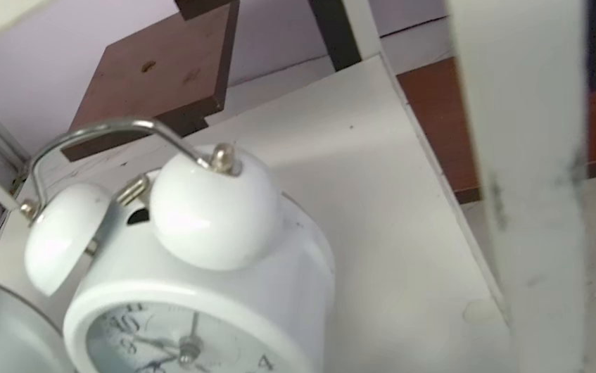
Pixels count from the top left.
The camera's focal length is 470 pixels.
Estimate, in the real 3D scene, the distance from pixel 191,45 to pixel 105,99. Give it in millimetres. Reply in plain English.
The Euclidean distance from pixel 191,45 to pixel 105,99 measures 90 millimetres.
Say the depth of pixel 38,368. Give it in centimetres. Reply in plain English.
In this image, the depth of pixel 38,368 is roughly 17.2 centimetres.
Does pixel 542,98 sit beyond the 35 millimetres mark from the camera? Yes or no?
yes
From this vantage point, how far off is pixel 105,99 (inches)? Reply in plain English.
The estimated depth of pixel 105,99 from the camera is 15.5 inches.
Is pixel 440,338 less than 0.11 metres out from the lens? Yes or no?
no
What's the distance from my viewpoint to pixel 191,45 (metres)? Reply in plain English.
Pixel 191,45 appears at a camera distance of 0.389 metres.
